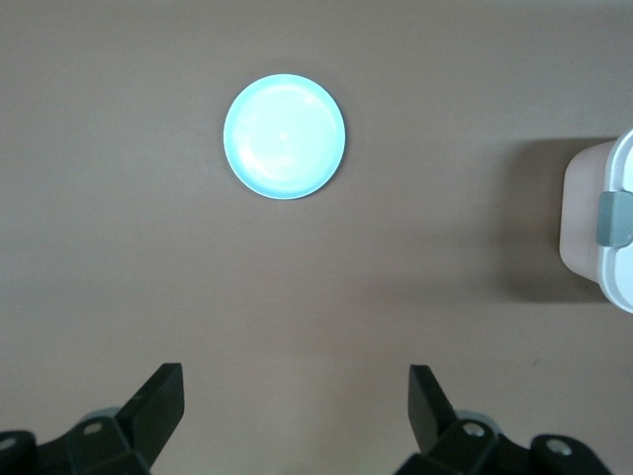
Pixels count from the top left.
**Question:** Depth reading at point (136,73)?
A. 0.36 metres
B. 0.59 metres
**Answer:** B

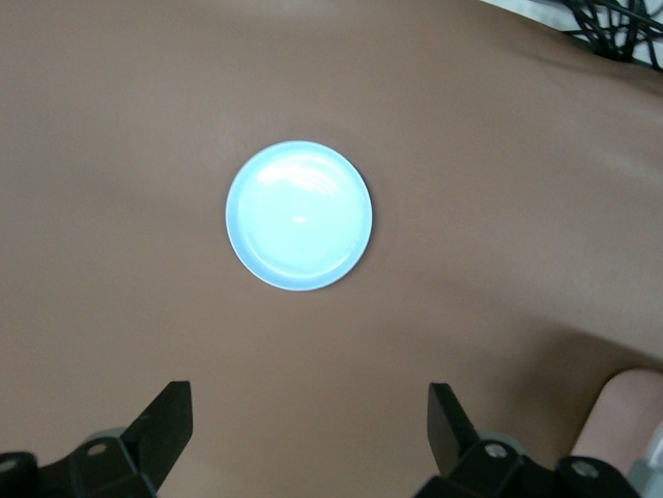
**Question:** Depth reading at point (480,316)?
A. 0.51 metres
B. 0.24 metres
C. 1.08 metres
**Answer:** A

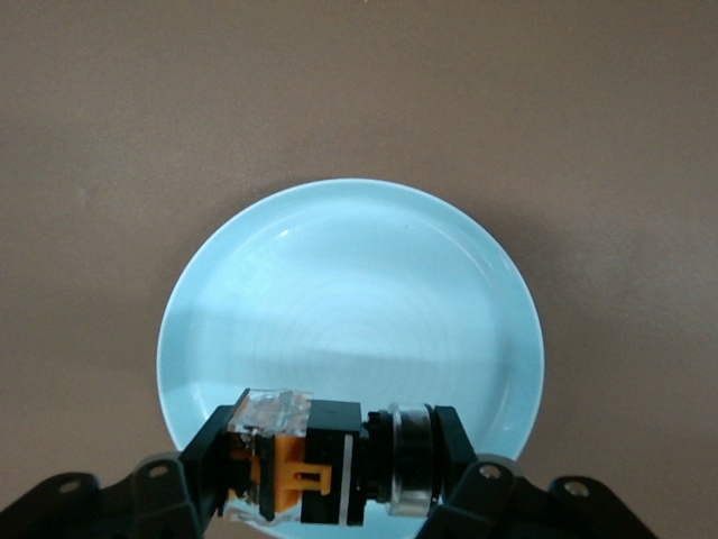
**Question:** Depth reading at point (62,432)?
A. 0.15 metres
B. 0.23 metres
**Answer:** B

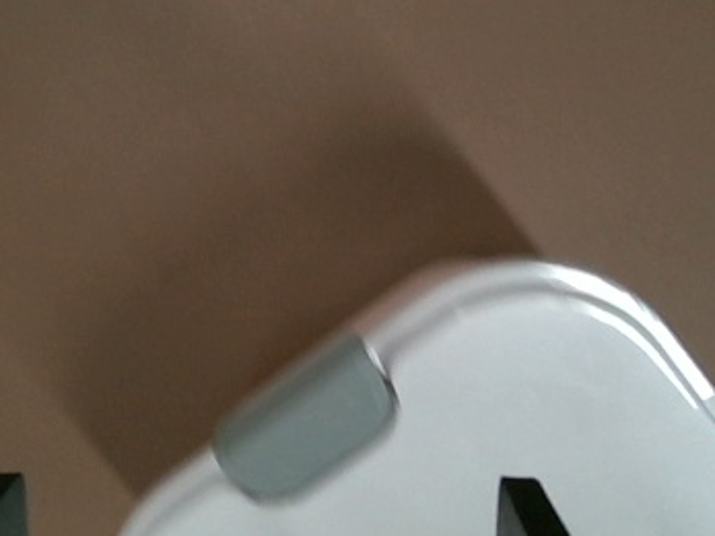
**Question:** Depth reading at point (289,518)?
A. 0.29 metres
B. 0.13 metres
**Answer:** A

